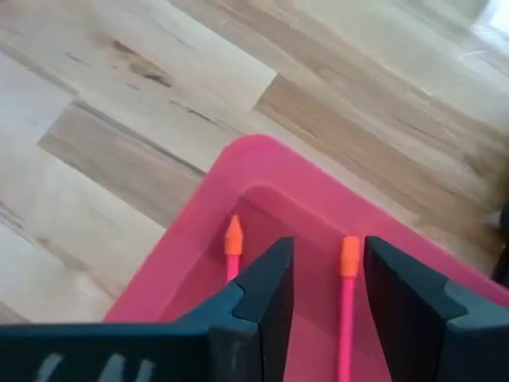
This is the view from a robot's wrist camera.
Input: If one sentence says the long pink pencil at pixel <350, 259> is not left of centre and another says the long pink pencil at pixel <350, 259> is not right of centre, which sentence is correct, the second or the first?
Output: the first
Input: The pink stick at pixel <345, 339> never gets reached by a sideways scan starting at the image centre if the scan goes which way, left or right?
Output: left
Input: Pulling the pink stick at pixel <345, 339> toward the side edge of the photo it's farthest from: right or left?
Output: left
